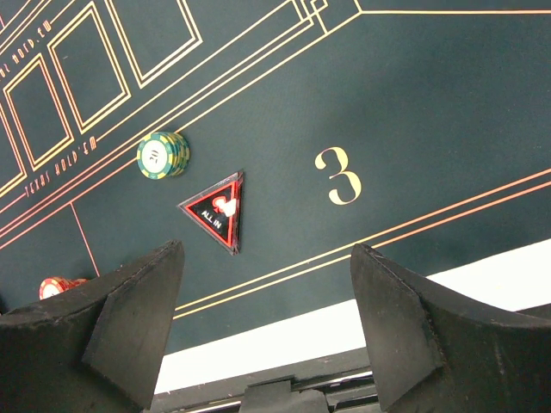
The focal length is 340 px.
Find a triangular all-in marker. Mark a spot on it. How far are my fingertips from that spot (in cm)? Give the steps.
Where the fingertips would meet: at (267, 248), depth ≈ 14.9 cm
Triangular all-in marker: at (215, 208), depth ≈ 29.1 cm
Ahead = object depth − fingertip depth = 29.1 − 14.9 = 14.2 cm
Right of the fingertips ≈ -4.7 cm
Down from the fingertips ≈ -1.6 cm
Distance = √(ahead² + right² + down²) = √(14.2² + (-4.7)² + (-1.6)²) = 15.0 cm
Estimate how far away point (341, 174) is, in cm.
25.4
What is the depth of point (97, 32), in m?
0.333
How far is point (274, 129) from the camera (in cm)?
27.1
